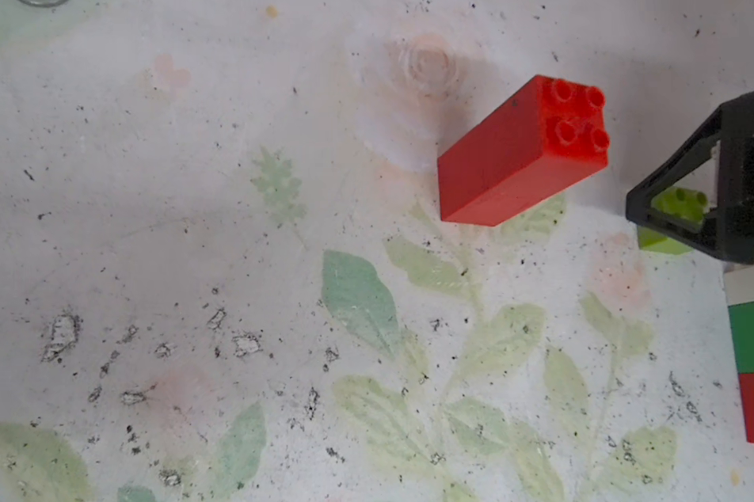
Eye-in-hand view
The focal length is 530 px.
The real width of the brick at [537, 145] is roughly 0.042 m.
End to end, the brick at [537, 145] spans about 0.082 m.
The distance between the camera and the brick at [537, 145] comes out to 0.203 m.
